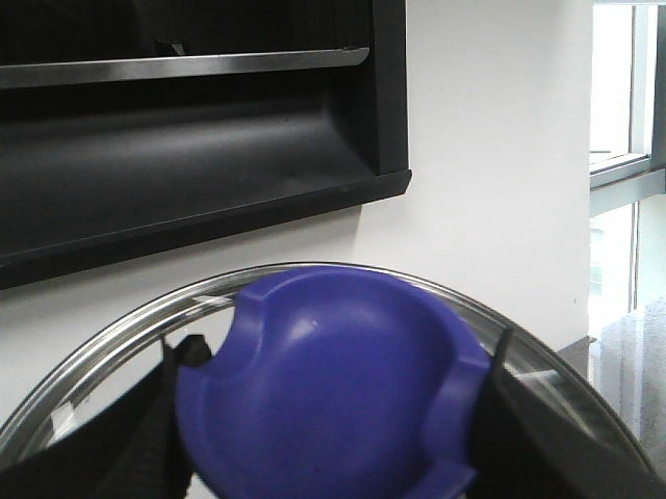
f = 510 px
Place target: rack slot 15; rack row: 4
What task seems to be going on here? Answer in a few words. Handling a pot lid
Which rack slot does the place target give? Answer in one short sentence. The place target is rack slot 15.
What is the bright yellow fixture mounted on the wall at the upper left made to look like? The fixture at the upper left is black, not yellow, and it looks like a range hood.
how about the blue lid knob at x=324, y=386, is it farther than 20 cm from the camera no
Is it the case that the point at x=116, y=360 is closer to the camera than the black range hood at x=188, y=136? yes
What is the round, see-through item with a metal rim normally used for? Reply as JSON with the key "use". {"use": "covering cookware"}
